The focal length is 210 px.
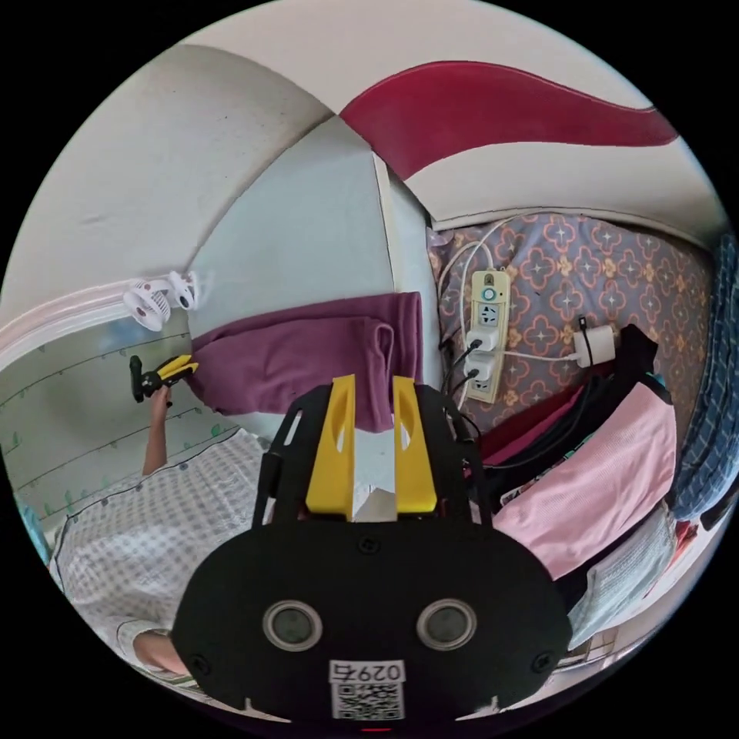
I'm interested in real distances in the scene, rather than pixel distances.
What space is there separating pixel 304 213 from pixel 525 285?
36.0cm

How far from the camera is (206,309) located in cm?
50.0

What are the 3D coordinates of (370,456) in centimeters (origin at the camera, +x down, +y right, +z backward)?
(11.3, 0.1, -28.7)

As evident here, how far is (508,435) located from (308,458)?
16.09 inches

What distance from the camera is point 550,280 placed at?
25.6 cm

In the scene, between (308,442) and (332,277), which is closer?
(308,442)

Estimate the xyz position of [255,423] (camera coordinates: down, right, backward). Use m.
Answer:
(0.113, -0.267, -0.454)

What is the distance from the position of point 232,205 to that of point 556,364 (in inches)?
28.07

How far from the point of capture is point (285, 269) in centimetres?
28.3

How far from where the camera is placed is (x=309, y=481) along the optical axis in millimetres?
65

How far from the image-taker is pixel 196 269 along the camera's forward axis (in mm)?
491

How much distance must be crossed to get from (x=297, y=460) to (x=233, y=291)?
458 mm

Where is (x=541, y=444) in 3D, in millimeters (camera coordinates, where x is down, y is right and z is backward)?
(118, 290, -283)

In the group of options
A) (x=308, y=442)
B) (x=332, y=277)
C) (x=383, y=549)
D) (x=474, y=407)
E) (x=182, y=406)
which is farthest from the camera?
(x=182, y=406)

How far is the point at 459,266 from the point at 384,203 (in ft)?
0.74

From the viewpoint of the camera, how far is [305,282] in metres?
0.27

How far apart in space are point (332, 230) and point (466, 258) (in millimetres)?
252

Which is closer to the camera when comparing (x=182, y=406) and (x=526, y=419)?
(x=526, y=419)

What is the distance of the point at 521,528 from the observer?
224mm

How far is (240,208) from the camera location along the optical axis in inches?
12.18

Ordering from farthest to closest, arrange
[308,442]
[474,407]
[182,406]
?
[182,406]
[474,407]
[308,442]

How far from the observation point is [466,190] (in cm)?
23.5

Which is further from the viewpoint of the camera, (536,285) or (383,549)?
(536,285)
